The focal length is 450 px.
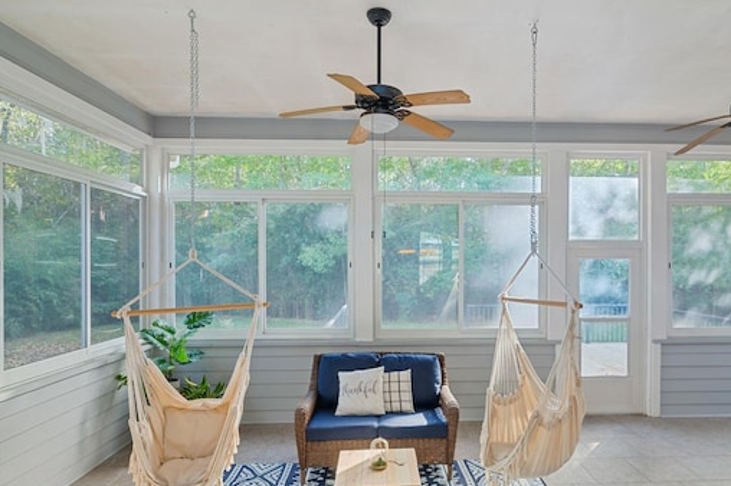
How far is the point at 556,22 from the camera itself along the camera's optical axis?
2.47m

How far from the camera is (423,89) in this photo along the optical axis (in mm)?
3505

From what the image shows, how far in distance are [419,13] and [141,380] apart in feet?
8.15

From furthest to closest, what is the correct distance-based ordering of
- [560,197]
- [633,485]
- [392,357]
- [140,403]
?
1. [560,197]
2. [392,357]
3. [633,485]
4. [140,403]

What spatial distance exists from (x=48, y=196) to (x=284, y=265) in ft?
6.26

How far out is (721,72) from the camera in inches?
120

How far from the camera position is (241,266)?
4343 millimetres

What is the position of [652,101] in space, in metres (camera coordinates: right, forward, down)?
(2.42, 3.66, -1.19)

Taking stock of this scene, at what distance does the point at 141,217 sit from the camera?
166 inches

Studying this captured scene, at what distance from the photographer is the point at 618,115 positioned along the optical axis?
405cm

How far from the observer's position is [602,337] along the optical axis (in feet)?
14.2

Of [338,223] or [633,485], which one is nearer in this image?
[633,485]

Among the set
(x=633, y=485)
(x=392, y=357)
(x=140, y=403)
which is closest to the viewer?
(x=140, y=403)

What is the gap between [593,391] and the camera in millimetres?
4333

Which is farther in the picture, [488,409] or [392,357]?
[392,357]

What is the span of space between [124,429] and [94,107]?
2.57 metres

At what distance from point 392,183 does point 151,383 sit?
2.69m

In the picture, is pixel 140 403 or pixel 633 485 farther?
pixel 633 485

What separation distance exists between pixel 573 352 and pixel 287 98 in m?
2.91

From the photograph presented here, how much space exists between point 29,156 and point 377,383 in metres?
2.75

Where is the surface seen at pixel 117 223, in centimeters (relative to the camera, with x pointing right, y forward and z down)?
(-206, 385, -16)

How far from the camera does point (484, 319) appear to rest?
14.2 feet

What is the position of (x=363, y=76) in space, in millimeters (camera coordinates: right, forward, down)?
(-7, 3247, -1190)
